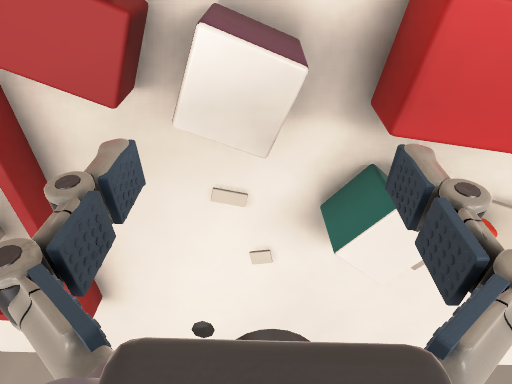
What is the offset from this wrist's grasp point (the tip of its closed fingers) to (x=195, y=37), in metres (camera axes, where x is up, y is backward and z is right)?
(0.062, -0.017, -0.033)

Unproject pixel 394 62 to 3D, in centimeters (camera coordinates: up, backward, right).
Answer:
(8.1, -20.2, 8.6)

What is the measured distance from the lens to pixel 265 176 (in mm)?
279

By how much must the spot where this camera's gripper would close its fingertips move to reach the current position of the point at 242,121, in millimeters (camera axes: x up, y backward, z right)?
(27, -43, -12)

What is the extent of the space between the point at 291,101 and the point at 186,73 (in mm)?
57

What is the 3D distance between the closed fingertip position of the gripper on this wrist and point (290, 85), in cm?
5.4

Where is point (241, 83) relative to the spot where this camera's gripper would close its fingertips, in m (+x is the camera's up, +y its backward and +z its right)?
(0.044, -0.030, -0.011)

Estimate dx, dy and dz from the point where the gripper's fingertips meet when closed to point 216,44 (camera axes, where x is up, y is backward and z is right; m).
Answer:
(0.059, -0.018, -0.023)

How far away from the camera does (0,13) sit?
0.171 m

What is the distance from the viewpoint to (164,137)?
0.258 m

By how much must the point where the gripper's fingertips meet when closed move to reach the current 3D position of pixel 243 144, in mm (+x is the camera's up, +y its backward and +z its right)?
(16, -52, -11)

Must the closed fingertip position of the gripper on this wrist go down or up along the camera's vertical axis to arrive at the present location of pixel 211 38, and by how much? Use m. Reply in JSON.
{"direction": "up", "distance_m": 0.061}

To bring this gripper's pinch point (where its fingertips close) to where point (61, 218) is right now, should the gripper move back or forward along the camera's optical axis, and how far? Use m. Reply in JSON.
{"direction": "back", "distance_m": 0.044}

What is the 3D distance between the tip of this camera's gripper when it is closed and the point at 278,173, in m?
0.138

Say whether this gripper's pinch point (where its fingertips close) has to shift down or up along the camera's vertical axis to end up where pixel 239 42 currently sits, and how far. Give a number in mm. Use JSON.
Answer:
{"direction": "up", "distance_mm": 60}

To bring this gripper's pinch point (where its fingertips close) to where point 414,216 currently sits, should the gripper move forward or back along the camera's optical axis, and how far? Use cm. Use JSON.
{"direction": "back", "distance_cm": 2.1}

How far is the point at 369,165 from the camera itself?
0.265m

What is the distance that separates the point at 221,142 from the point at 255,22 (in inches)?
3.01

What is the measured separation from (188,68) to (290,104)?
5.6 cm

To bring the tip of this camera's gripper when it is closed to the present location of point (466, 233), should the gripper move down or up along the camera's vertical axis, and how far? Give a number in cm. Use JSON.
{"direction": "down", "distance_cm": 2.4}
